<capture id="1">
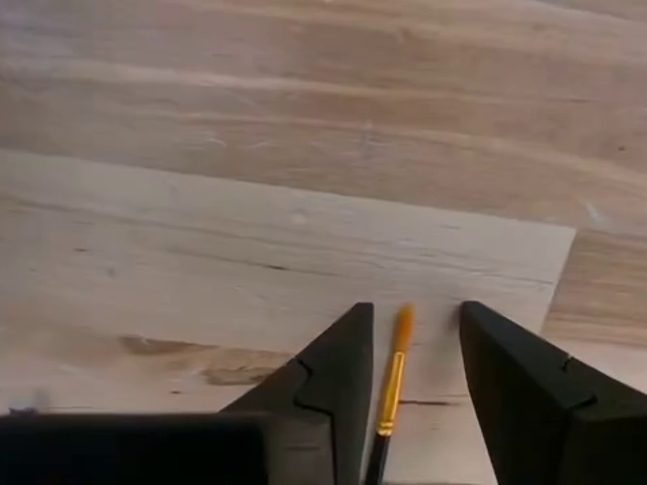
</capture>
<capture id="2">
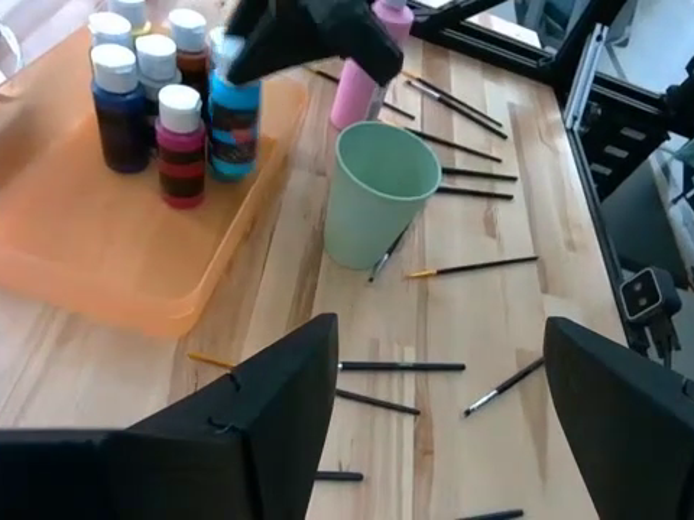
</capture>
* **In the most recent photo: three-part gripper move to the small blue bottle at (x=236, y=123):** Left 137 mm, up 35 mm and forward 278 mm
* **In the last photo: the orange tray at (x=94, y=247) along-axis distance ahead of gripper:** 230 mm
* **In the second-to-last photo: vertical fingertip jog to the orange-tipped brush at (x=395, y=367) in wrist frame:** Down 16 mm
